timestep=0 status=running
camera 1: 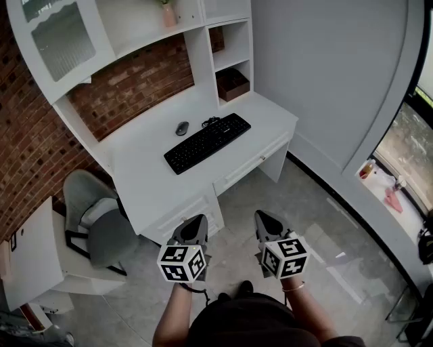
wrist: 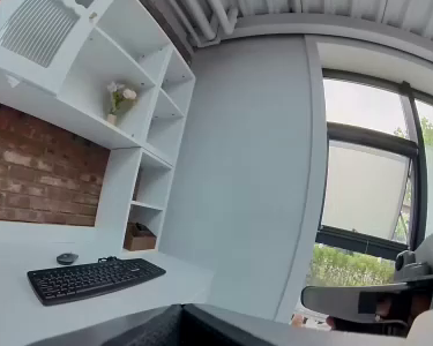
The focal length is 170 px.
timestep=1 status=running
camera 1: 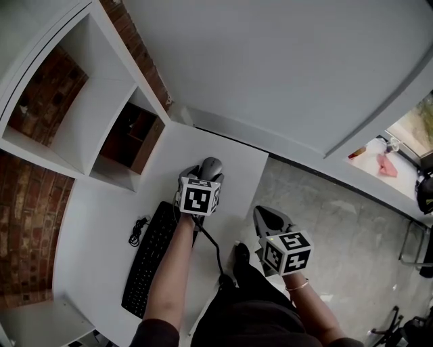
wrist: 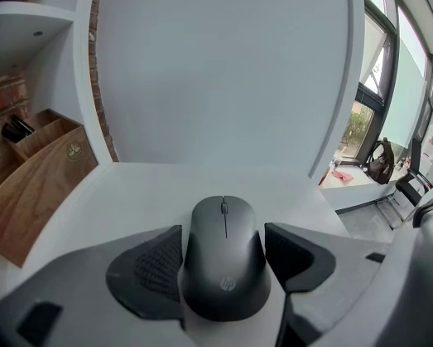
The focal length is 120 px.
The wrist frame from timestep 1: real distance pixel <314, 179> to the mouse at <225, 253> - 78.8 cm
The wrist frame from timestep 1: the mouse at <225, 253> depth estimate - 7.7 cm
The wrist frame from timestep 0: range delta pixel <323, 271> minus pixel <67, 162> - 74.0 cm
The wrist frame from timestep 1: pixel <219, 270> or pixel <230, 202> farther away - pixel <230, 202>
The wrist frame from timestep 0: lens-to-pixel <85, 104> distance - 67.4 cm
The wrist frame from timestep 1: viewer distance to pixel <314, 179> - 62.1 cm
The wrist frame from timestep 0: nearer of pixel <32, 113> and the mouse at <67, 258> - the mouse at <67, 258>
